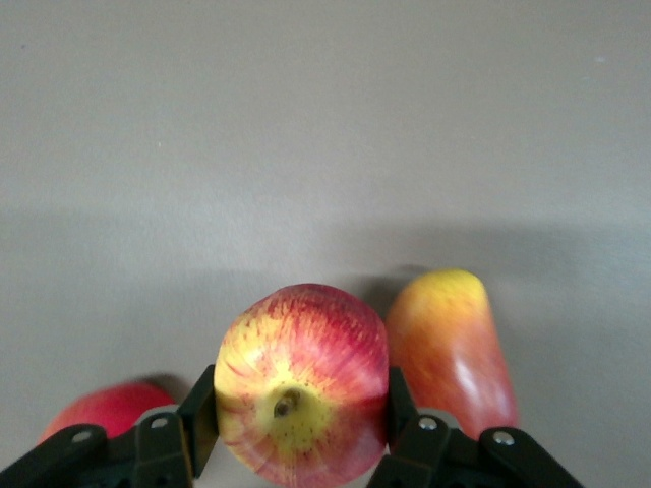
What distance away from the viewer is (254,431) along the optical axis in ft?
0.433

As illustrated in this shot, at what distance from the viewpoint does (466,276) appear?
8.10 inches

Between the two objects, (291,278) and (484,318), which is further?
(291,278)

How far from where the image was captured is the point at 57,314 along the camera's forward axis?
267 mm

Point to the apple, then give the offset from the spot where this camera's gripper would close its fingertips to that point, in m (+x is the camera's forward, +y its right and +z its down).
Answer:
[302, 381], offset (-0.035, 0.002, -0.018)

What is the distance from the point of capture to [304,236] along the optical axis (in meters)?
0.247

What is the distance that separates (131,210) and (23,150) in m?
0.089

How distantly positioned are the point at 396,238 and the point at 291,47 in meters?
0.138

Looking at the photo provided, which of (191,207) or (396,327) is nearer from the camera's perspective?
(396,327)

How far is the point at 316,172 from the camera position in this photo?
0.809ft

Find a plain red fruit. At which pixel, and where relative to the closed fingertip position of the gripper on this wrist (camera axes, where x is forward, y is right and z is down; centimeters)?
[107,407], offset (4.5, -10.8, 2.3)

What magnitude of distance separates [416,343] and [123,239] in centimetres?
19.9

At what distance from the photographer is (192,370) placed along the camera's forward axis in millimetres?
257

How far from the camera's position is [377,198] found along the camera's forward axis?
9.55 inches

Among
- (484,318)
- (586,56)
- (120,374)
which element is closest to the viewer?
(484,318)

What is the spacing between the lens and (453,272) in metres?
0.208

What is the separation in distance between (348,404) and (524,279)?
0.157 metres

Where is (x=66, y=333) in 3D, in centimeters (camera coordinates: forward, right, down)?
(26.6, -17.9, 5.8)

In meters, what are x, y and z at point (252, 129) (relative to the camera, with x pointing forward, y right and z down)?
(0.251, -0.048, -0.076)
